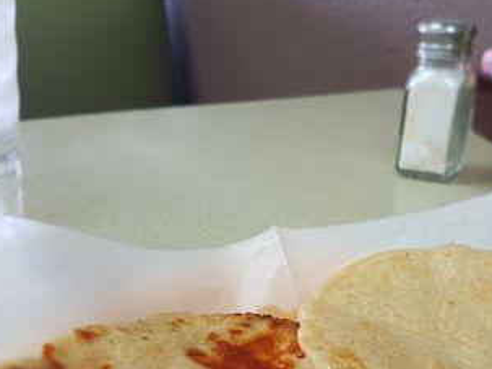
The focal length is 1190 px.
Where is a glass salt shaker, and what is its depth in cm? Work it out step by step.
Pixel: (437, 103)
Endpoints: (426, 177), (450, 21)
Apparent size = √((450 − 426)² + (177 − 21)²) = 158 px
Actual size ≈ 8.3 cm
Distance from the camera = focal length × actual size / apparent size = 1190 × 8.3 / 158 = 62.5 cm
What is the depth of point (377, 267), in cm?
43.9
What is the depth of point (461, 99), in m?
0.620
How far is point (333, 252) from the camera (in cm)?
47.0
